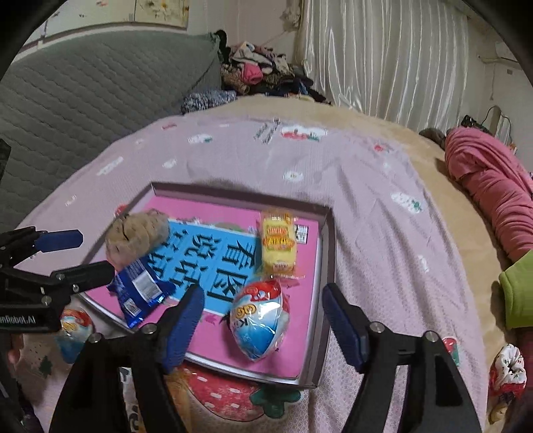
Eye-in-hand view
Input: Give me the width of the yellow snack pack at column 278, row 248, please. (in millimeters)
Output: 40 millimeters
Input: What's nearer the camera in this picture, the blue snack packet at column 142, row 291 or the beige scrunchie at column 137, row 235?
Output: The blue snack packet
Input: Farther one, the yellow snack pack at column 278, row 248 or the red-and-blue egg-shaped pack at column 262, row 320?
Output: The yellow snack pack
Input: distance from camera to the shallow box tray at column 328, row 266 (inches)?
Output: 9 inches
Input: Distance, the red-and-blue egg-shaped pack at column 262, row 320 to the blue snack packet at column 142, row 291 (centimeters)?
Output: 13 centimeters
